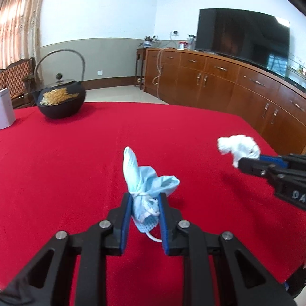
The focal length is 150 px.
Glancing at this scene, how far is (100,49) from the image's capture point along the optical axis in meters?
1.884

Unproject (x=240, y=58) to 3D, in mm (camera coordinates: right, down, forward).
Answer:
(922, -984, 1044)

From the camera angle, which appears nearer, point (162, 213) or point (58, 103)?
point (162, 213)

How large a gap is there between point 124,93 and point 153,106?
1.938 m

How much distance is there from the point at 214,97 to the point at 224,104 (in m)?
0.121

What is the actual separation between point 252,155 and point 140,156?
0.551 ft

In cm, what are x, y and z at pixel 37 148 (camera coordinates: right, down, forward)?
(-22.8, -1.2, 22.0)

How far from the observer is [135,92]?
7.181 ft

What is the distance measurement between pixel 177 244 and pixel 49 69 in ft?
8.938

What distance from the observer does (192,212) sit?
16.1 centimetres

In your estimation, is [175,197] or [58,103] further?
[58,103]

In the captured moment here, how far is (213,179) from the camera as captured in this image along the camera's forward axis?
209 millimetres

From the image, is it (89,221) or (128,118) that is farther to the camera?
(128,118)

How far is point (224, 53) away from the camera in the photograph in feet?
3.832

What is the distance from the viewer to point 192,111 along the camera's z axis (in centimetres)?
44.7

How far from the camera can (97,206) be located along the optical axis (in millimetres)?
153

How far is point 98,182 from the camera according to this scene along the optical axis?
18.2cm
